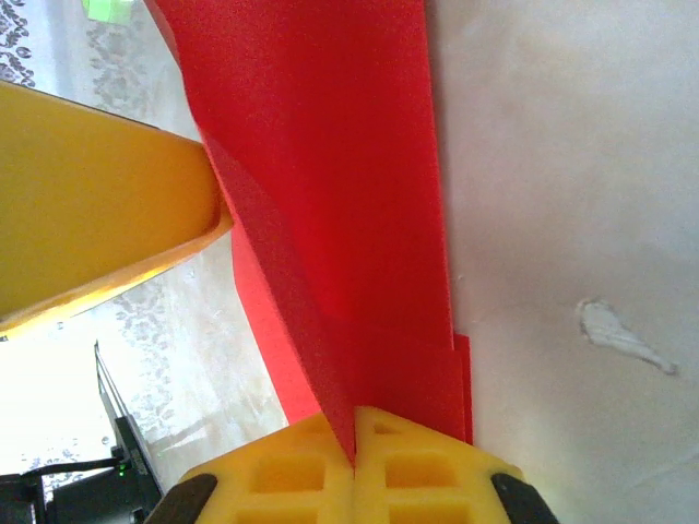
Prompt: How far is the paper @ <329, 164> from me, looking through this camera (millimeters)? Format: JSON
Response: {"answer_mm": 88}

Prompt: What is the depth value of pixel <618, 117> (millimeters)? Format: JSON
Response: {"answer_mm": 53}

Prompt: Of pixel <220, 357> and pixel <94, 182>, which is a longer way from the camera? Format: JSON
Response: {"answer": "pixel <220, 357>"}

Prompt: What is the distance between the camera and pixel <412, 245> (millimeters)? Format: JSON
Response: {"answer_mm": 80}

